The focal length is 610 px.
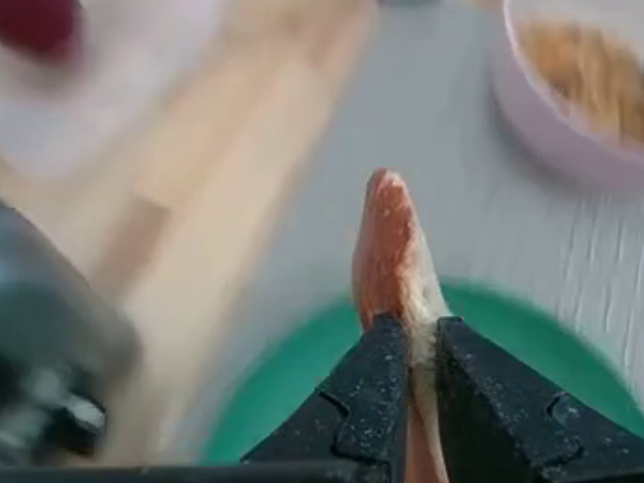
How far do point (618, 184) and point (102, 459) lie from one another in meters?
0.340

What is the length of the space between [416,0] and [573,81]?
14.4 cm

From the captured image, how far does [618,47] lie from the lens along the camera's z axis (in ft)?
1.437

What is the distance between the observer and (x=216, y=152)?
399 millimetres

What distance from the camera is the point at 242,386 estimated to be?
0.302m

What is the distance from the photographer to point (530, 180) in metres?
0.419

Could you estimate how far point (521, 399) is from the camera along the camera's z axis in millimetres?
71

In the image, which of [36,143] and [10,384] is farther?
[36,143]

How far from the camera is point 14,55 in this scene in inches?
16.08

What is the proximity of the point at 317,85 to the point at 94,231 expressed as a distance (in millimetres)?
179

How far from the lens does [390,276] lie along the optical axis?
0.369ft

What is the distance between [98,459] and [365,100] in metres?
0.281

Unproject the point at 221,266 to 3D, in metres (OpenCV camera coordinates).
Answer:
(-0.059, 0.015, 0.367)

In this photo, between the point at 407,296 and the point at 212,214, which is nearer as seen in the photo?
the point at 407,296

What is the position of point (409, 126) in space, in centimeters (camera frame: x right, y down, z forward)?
(6.2, -8.1, 42.6)

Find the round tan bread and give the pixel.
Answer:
(394, 263)

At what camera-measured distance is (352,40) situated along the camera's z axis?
0.451 meters

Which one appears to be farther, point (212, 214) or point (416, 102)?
point (416, 102)
